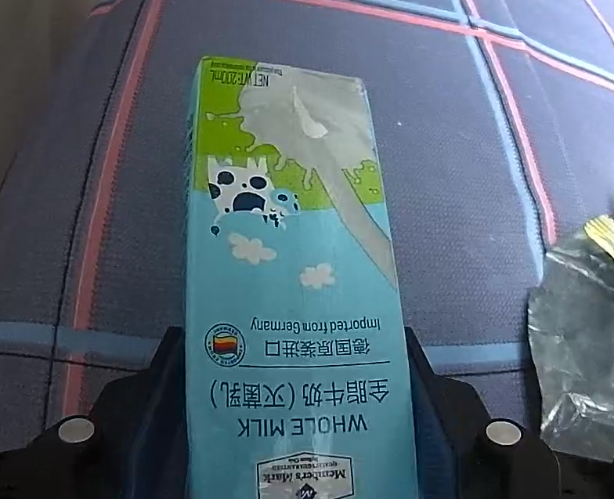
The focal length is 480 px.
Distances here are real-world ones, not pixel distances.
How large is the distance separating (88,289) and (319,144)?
2.90 inches

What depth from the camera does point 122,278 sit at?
127 millimetres

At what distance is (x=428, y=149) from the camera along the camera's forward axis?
0.176 metres

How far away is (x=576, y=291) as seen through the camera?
0.470 ft

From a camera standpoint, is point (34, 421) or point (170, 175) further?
point (170, 175)

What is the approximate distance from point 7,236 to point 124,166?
4.3 centimetres

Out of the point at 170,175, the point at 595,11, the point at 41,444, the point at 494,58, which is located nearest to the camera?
the point at 41,444

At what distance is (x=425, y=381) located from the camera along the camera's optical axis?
0.095m

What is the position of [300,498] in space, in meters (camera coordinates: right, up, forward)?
(-0.001, -0.047, 0.083)

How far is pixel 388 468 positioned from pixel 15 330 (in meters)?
0.100

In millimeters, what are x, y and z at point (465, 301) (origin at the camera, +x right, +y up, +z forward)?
(52, -17, 151)

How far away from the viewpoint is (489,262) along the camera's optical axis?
16.1cm

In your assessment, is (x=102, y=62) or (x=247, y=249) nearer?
(x=247, y=249)

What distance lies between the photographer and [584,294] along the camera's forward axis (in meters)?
0.139

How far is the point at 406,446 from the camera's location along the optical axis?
0.091m

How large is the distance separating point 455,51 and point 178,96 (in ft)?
0.441

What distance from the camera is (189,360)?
0.293 ft

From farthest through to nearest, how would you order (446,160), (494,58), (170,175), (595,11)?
(595,11) → (494,58) → (446,160) → (170,175)

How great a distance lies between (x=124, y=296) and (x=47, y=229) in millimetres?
32

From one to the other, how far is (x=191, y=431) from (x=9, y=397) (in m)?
0.059

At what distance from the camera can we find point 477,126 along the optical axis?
0.621 ft

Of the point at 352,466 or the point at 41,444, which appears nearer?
the point at 41,444

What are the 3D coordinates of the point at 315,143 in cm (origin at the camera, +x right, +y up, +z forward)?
(0.2, 2.6, 11.8)
